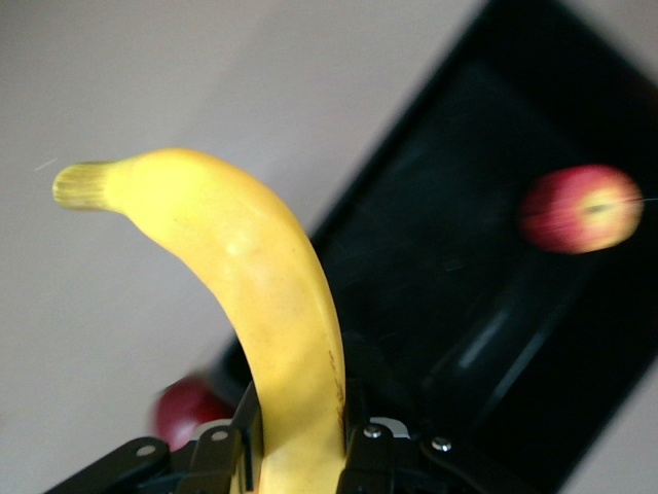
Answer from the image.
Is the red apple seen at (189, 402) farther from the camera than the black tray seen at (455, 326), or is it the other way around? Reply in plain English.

Given the red apple seen at (189, 402) and the black tray seen at (455, 326), the farther one from the lens is the black tray.

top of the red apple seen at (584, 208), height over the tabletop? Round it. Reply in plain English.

The top of the red apple seen at (584, 208) is 3 in above the tabletop.

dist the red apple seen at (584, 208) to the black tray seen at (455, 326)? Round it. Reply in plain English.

The 3D distance between the red apple seen at (584, 208) and the black tray seen at (455, 326) comes to 6 in.

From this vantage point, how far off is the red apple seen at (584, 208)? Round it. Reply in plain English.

In this image, the depth of the red apple seen at (584, 208) is roughly 11 in.

